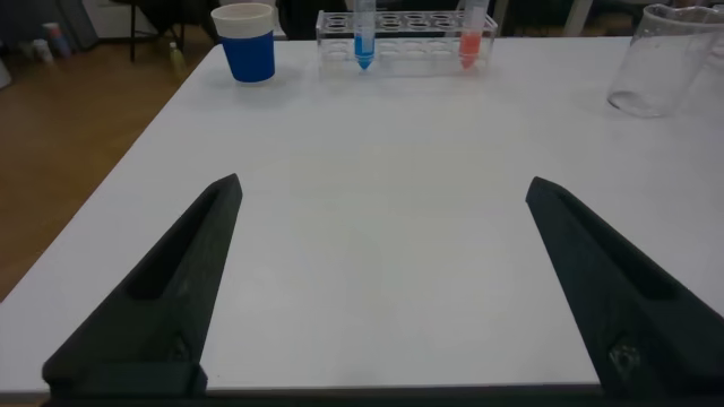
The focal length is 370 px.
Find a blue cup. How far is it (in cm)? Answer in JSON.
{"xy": [242, 20], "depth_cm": 43.7}
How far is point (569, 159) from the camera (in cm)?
37.2
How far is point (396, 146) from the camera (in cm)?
39.2
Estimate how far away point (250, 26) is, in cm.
44.5
